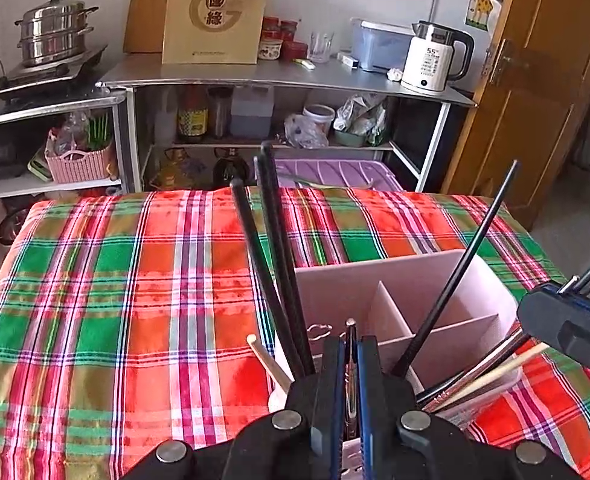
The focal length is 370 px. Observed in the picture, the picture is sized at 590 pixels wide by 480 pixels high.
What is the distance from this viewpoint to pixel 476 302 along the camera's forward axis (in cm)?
23.8

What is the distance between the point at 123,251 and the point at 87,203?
0.428 ft

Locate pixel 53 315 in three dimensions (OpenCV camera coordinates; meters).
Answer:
(-0.253, 0.074, 0.318)

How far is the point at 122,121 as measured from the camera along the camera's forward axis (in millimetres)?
948

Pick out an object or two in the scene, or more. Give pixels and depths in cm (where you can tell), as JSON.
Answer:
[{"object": "cloth", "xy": [115, 311], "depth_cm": 33.7}, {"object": "chopsticks", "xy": [280, 250], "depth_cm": 12.8}, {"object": "door", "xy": [550, 27], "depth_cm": 98.2}, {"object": "caddy", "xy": [435, 286]}]

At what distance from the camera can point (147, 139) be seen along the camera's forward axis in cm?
121.8

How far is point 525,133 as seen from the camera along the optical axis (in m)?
1.310

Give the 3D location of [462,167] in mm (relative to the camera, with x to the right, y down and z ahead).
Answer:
(648, -288, 1327)

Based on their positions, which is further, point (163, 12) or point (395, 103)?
point (395, 103)

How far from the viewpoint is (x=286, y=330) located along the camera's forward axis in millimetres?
139

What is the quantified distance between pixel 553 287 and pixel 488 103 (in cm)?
130.5

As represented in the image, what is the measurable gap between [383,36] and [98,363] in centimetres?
128.9

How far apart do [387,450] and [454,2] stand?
1.765 metres

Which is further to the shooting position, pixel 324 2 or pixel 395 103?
pixel 395 103

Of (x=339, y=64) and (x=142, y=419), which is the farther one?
(x=339, y=64)

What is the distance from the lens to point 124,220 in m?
0.442

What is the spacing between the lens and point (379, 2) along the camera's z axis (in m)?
1.252

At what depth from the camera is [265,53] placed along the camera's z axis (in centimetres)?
117.6
